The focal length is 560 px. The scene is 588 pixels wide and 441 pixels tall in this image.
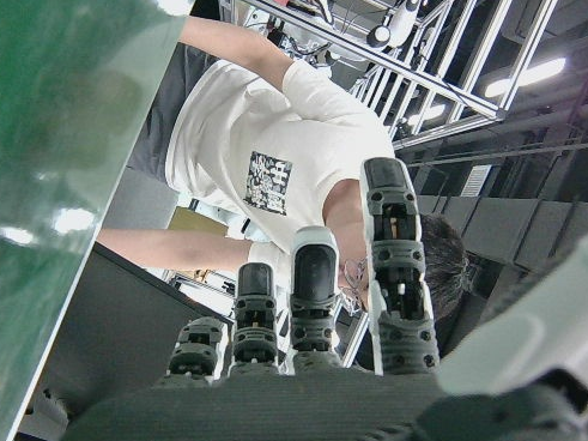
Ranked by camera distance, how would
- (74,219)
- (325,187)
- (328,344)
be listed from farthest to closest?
(325,187)
(328,344)
(74,219)

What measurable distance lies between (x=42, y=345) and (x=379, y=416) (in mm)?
149

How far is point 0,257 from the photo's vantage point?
0.442 feet

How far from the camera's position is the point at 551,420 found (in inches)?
3.33

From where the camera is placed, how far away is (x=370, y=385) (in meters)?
0.110

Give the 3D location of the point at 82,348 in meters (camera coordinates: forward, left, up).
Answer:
(0.564, 0.219, -0.132)

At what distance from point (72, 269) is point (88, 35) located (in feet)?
0.319

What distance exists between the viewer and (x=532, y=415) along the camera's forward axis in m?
0.085

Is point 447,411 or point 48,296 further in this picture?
point 48,296

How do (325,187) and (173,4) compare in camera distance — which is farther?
(325,187)

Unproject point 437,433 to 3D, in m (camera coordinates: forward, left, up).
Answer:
(0.091, -0.023, -0.035)

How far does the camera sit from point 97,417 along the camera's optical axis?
103 millimetres

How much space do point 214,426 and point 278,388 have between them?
1.6cm

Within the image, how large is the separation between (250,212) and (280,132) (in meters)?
0.216

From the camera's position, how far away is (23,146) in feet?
0.400

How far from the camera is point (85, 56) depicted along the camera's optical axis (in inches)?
5.21

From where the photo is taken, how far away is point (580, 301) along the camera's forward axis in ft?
0.315

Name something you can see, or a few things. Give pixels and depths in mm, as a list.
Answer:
- person [258, 132]: 1311 mm
